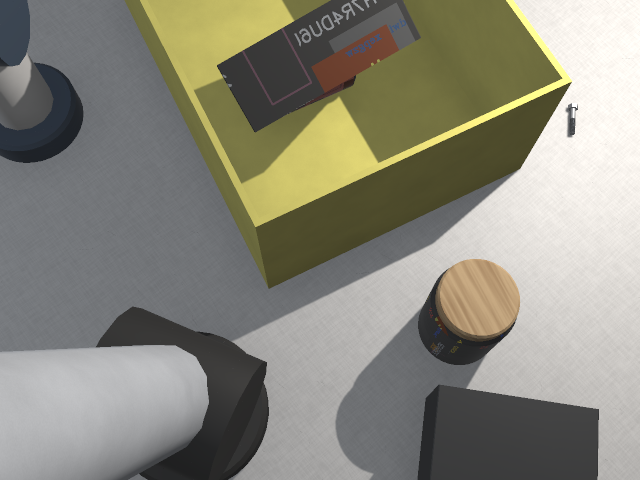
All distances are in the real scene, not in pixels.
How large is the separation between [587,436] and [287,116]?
44.2cm

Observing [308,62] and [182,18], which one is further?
[182,18]

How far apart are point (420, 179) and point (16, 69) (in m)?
0.393

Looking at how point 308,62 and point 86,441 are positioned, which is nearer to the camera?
point 86,441

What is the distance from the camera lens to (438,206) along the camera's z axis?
0.758m

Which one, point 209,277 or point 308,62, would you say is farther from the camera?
point 209,277

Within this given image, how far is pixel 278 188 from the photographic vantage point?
30.18 inches

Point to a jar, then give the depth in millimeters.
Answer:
[468, 311], 610 millimeters

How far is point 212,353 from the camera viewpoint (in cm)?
56.2

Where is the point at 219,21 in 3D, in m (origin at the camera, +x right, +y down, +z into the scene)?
(-0.117, -0.254, 0.841)

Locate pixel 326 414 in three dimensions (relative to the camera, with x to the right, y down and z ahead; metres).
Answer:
(0.006, 0.166, 0.687)

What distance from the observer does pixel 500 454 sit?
1.956 feet

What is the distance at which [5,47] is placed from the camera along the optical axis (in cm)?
62.1

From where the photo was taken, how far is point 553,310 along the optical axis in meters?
0.724

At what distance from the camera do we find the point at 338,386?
696mm

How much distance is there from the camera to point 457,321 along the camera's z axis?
607mm

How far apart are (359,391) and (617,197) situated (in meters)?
0.345

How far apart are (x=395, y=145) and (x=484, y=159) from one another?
0.122m
